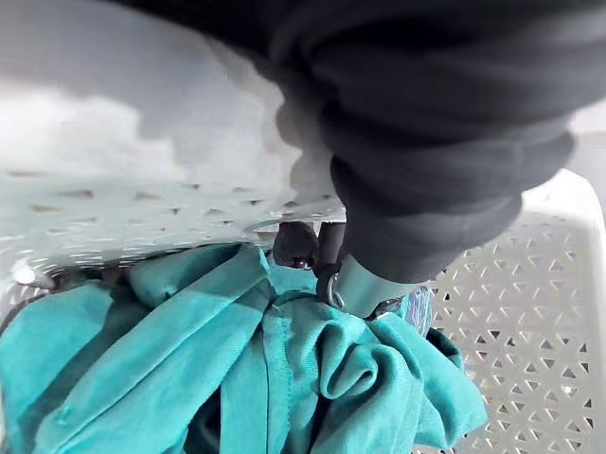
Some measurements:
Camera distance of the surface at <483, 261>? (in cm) Around 23.3 centimetres.
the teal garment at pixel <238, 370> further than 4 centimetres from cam Yes.
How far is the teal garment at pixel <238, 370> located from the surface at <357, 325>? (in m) Around 0.046 metres.
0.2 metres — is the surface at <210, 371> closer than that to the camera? Yes.
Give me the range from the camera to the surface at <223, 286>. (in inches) Around 4.5 inches.
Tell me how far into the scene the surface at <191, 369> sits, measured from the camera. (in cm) Around 10.1 centimetres.
